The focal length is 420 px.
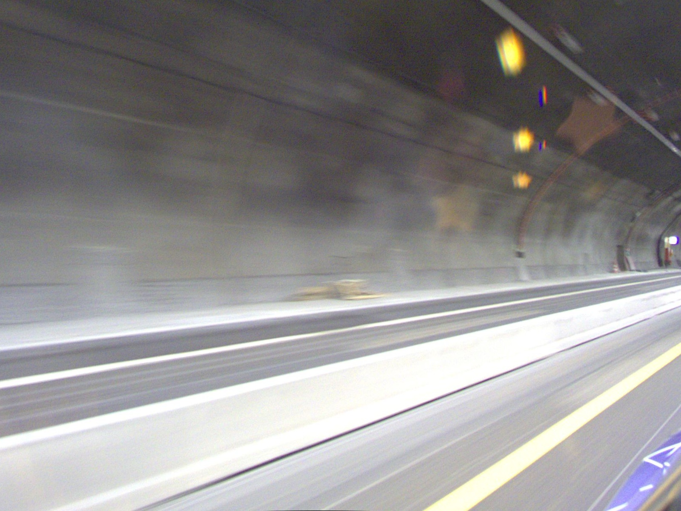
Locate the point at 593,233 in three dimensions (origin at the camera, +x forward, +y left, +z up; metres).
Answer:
(29.60, -17.12, 1.45)

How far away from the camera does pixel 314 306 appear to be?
1083cm

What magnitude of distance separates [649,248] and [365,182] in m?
38.0

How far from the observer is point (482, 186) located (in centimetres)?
1816

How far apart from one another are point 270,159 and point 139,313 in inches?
193

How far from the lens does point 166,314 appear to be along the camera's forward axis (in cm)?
897

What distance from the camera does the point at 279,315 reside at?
32.2 ft

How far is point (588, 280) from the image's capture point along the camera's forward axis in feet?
76.9

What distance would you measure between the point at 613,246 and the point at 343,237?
28.1 meters

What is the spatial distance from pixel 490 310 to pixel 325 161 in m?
5.97

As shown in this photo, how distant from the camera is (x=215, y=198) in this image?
1047 centimetres

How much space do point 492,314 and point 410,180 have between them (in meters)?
6.13

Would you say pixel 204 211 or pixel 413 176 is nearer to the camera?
pixel 204 211

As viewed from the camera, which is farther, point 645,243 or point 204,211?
point 645,243

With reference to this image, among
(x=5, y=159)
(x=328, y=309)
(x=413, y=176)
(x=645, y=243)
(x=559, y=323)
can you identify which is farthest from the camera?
(x=645, y=243)

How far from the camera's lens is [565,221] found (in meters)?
25.8

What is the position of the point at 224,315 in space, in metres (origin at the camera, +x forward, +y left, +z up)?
(9.20, 2.57, -1.28)

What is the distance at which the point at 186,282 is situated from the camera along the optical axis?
10.00 metres

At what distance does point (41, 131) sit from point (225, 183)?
399cm

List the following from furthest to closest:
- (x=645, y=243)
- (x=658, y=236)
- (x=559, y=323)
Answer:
(x=658, y=236) > (x=645, y=243) > (x=559, y=323)

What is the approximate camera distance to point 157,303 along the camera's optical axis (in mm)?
9397

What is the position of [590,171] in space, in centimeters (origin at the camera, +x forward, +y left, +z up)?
(2350, -1343, 434)

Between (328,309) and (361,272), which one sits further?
(361,272)
